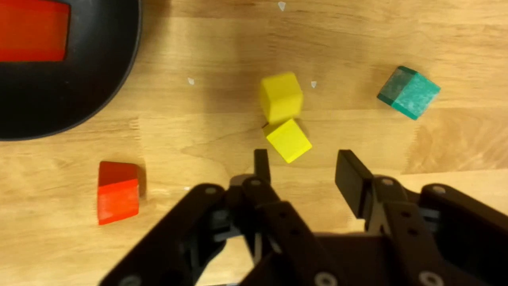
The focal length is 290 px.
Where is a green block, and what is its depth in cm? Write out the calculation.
Location: (412, 94)
Edges: (389, 79), (428, 105)
Span in the image = √((428 - 389)² + (105 - 79)²) = 47 px
Real span ≈ 4.0 cm
Depth = focal length · real span / span in the image = 290 · 4.0 / 47 = 24.7 cm
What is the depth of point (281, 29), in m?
0.233
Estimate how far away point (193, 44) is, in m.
0.228
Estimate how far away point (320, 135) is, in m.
0.284
